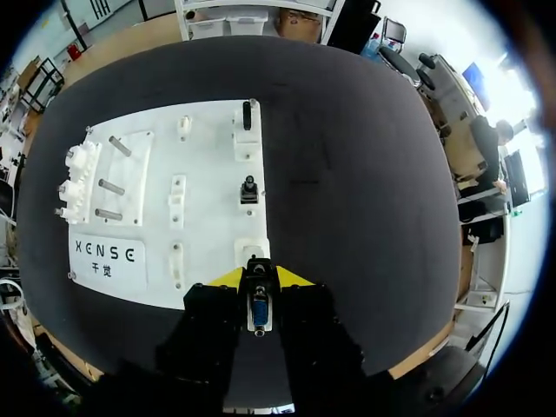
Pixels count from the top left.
### How far from the camera would you say the spot at (236, 292) is?
A) 11.9 centimetres
B) 7.4 centimetres
C) 4.6 centimetres
B) 7.4 centimetres

### Work out how far the spot at (416, 141) is from the camera's viewpoint.
A) 26.3 centimetres
B) 47.8 centimetres
A) 26.3 centimetres

### How far into the scene is the spot at (157, 256), counting from the camera?
A) 16.7 centimetres
B) 9.7 centimetres
C) 5.7 centimetres
D) 3.3 centimetres
A) 16.7 centimetres

